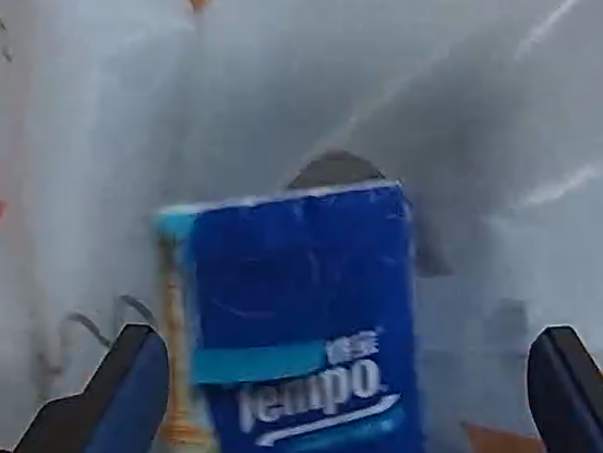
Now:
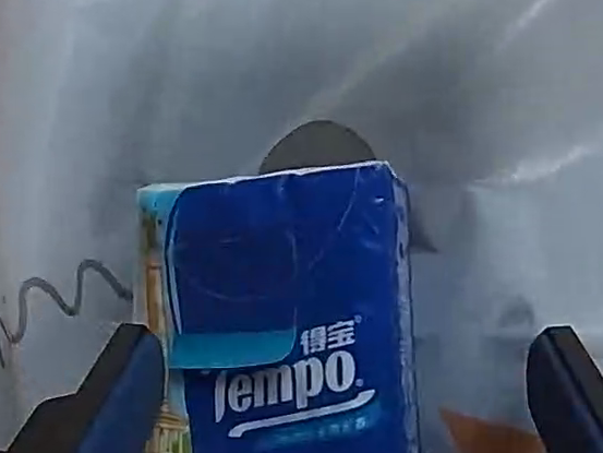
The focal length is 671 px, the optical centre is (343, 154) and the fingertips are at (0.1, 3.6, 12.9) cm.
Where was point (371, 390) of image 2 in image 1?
[395, 395]
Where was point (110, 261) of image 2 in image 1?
[143, 295]
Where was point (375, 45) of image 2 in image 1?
[384, 81]
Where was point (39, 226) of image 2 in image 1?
[73, 263]
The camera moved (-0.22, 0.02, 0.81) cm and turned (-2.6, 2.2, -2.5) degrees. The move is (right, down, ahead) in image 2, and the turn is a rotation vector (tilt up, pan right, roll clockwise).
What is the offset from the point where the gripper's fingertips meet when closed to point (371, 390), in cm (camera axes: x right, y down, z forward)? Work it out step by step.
Same point in image 1: (395, 395)
Lens distortion: too large to triangulate
Depth by eye ≈ 10.9 cm
Right of the camera ≈ 0.5 cm
Down from the camera ≈ 4.0 cm
From the fingertips = (right, down, depth) − fingertips = (0.5, 4.0, 10.9) − (0.1, 3.6, 12.9) = (0.4, 0.4, -2.0) cm
Between the fingers? yes
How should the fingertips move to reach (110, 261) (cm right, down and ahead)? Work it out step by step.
Same point in image 1: (143, 295)
Lens distortion: too large to triangulate
Depth by eye ≈ 13.9 cm
Right of the camera ≈ -5.1 cm
Down from the camera ≈ 2.3 cm
From the fingertips = (right, down, depth) − fingertips = (-5.1, 2.3, 13.9) − (0.1, 3.6, 12.9) = (-5.2, -1.3, 1.0) cm
Between the fingers? no
